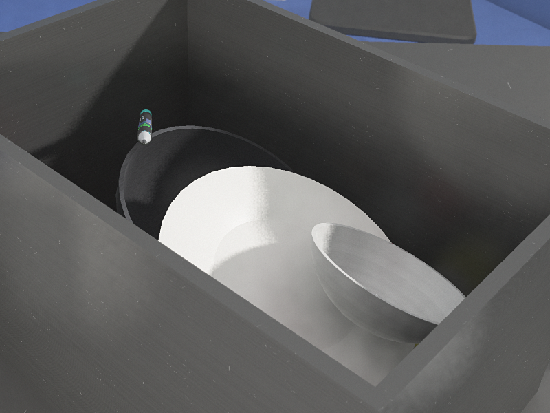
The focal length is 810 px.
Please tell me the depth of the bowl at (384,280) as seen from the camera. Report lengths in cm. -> 54.5 centimetres.
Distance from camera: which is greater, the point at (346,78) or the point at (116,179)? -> The point at (116,179).
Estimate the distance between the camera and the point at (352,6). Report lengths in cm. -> 217.8 centimetres.
